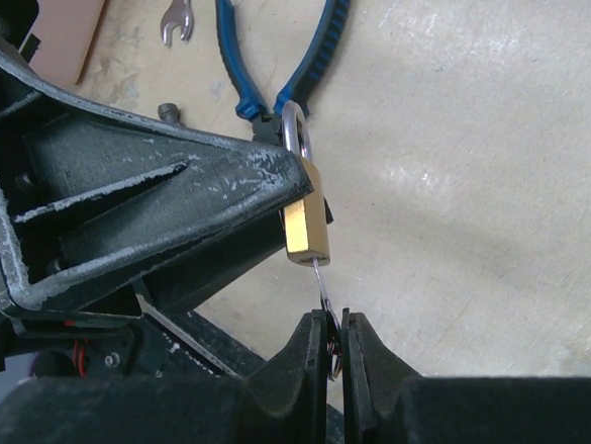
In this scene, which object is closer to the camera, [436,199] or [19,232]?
[19,232]

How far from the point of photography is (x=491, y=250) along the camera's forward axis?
0.250 m

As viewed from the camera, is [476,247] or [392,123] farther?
[392,123]

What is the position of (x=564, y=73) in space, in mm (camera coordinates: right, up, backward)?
(151, 84, -233)

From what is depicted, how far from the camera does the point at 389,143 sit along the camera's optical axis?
0.289 metres

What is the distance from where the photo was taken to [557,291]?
0.230 m

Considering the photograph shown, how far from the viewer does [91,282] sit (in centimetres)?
12.3

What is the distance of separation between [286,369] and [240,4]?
0.348 m

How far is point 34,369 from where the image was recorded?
430 millimetres

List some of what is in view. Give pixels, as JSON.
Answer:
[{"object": "key", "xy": [320, 286]}]

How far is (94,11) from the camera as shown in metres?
0.447

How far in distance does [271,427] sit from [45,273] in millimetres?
110

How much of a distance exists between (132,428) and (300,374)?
0.175 ft

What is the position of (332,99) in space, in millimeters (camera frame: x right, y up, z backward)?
(27, 87, -314)

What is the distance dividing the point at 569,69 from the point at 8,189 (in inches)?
10.42

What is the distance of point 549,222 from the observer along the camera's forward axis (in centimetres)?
23.4

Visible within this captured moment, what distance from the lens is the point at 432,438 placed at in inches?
1.17
